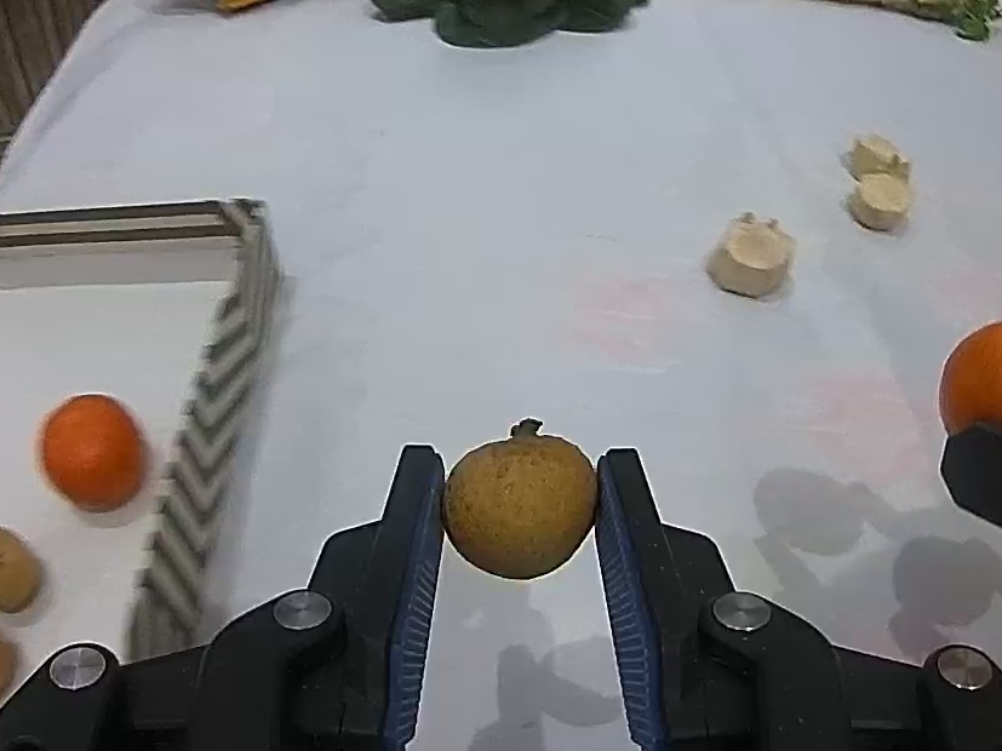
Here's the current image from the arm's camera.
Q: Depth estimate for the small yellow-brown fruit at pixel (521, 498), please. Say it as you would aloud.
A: Eleven centimetres.
